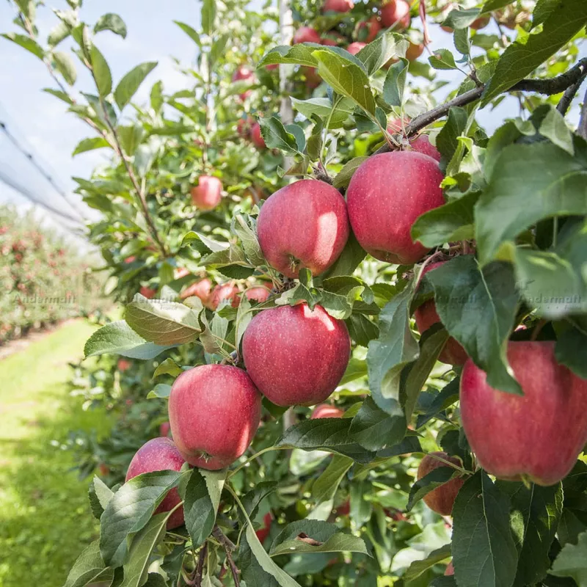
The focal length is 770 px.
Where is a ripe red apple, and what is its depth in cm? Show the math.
Pixel: (393, 202)
Opposite edges: (377, 258), (408, 151)
Size in pixels = sqrt((408 - 377)**2 + (258 - 151)**2) = 111 px
True size ~ 8.0 cm
Depth = focal length * true size / size in pixels = 770 * 8.0 / 111 = 55.5 cm
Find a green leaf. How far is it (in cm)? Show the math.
Pixel: (479, 313)
Opposite edges: (458, 256), (510, 392)
Size in pixels = sqrt((510 - 458)**2 + (392 - 256)**2) = 146 px
True size ~ 8.3 cm
Depth = focal length * true size / size in pixels = 770 * 8.3 / 146 = 43.8 cm
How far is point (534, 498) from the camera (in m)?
0.573
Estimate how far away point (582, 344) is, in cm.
43.5
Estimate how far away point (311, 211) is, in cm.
59.0
